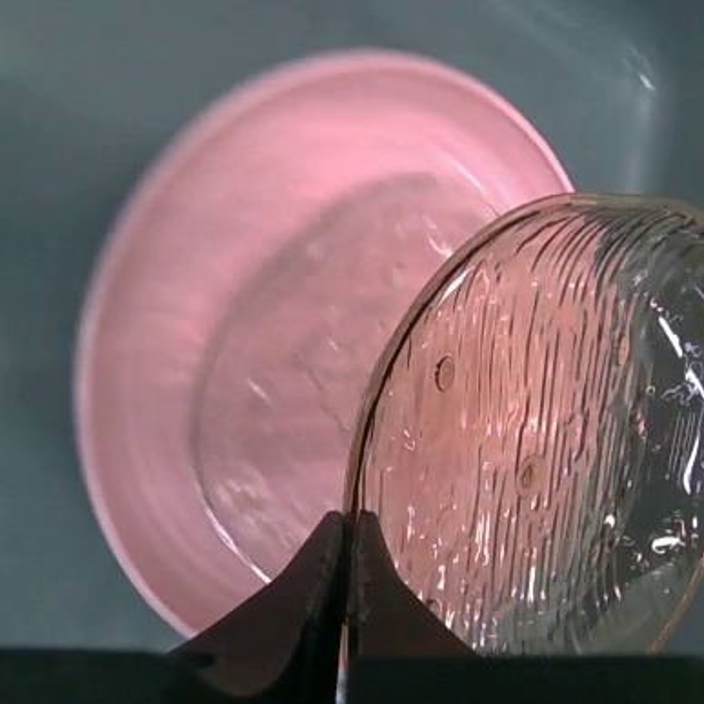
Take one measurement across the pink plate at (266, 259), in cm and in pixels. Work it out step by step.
True size: about 16.6 cm
Edges: (103, 528), (443, 65)
Apparent size = sqrt((443 - 103)^2 + (528 - 65)^2) = 574 px
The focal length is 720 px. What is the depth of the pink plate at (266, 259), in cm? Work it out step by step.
Distance = focal length * true size / apparent size = 720 * 16.6 / 574 = 20.8 cm
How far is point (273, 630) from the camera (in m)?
0.09
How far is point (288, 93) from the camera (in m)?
0.19
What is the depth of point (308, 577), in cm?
10.6
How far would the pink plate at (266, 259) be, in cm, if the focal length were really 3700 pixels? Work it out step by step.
Distance = focal length * true size / apparent size = 3700 * 16.6 / 574 = 107.0 cm
